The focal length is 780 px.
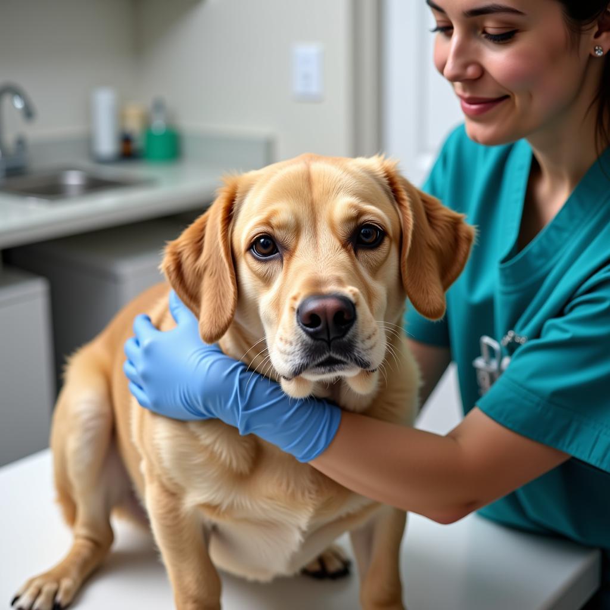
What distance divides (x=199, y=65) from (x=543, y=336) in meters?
2.09

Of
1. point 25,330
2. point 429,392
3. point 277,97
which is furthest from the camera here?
point 277,97

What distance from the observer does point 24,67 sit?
2.68 metres

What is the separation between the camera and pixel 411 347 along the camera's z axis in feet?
4.44

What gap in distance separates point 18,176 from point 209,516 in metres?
2.05

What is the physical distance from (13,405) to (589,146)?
1.66 m

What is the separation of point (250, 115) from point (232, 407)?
75.8 inches

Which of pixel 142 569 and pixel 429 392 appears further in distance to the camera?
pixel 429 392

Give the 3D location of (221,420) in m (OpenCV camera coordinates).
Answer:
(-0.10, 0.14, 0.93)

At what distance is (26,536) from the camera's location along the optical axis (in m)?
1.11

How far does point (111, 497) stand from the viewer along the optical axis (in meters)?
1.12

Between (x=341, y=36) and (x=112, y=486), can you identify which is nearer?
(x=112, y=486)

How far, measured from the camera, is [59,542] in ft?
3.64

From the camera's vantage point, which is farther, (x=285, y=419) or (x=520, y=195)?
(x=520, y=195)

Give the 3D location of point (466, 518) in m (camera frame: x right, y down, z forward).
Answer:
(0.24, 0.31, 1.14)

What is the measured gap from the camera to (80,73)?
2.84 meters

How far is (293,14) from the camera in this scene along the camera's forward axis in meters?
2.42

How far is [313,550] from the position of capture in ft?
3.13

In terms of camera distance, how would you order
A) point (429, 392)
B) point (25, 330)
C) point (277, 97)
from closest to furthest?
point (429, 392) → point (25, 330) → point (277, 97)

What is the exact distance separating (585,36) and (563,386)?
430mm

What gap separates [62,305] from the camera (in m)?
2.50

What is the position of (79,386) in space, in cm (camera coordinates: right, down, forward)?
(-33, 12, 113)

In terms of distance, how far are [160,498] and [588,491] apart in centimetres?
59
